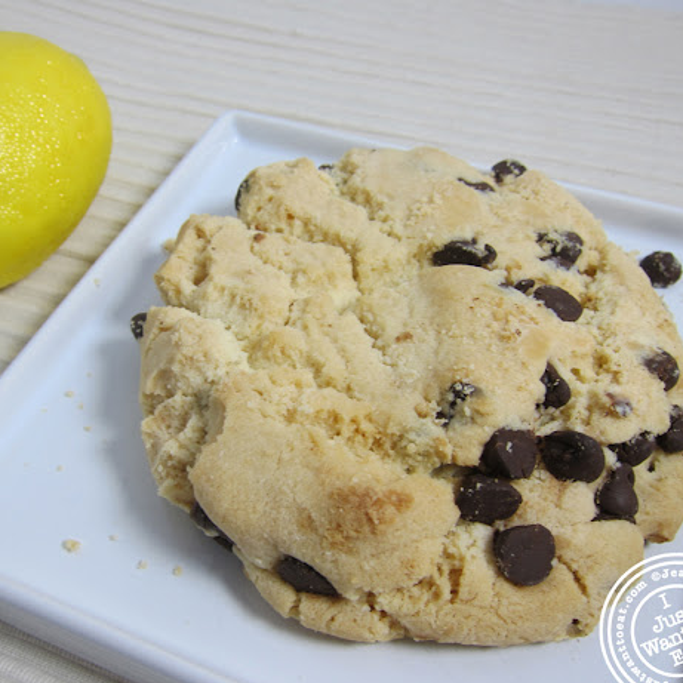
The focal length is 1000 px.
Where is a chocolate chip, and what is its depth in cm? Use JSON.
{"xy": [572, 455], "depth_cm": 20.1}
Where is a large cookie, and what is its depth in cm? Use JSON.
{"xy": [420, 397], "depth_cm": 20.5}
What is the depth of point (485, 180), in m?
0.255
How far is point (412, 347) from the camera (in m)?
0.212
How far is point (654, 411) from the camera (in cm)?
21.1
